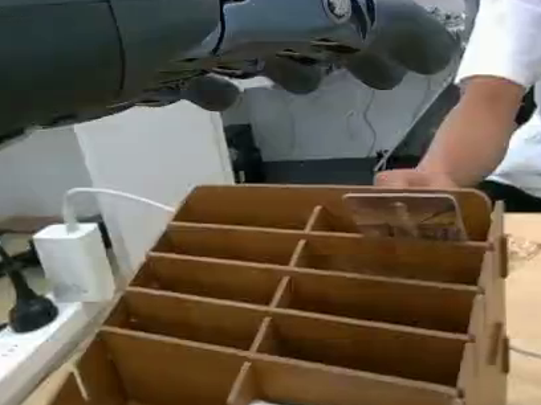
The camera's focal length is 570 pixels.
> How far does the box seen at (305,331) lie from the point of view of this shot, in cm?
Depth: 27.2cm.
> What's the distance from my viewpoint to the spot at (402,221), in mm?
The depth is 276mm.
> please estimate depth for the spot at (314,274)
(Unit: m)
Close to 0.287m.
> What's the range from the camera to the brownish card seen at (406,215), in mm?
Roughly 272mm.
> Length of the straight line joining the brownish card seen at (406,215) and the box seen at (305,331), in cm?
roughly 7.5cm
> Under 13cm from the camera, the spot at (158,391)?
No
